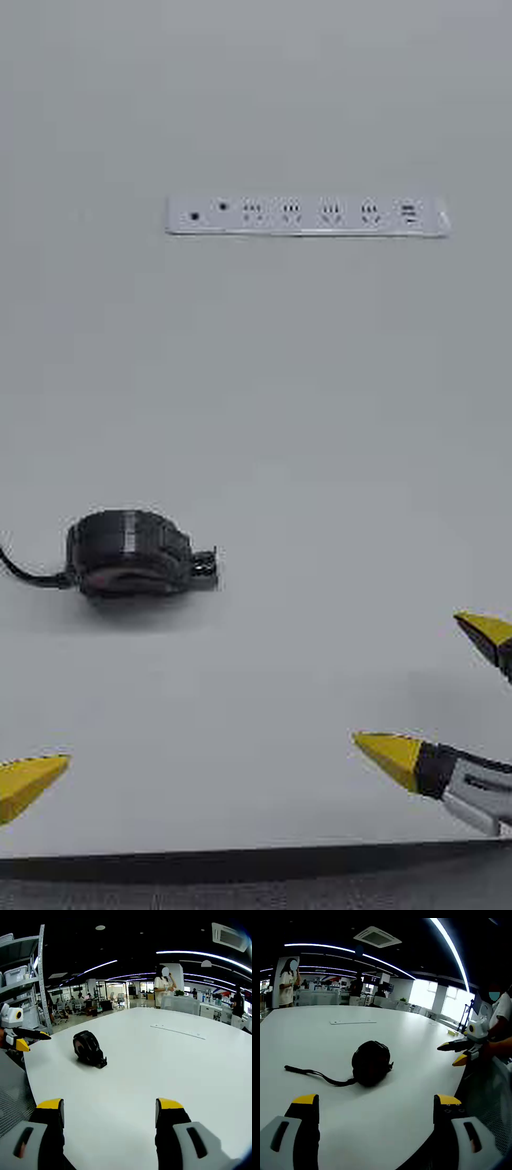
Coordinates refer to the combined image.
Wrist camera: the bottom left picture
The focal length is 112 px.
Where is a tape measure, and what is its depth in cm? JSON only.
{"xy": [89, 1049], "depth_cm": 27.7}
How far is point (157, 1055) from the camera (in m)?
0.31
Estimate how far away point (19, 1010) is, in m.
0.25
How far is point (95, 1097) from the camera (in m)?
0.20
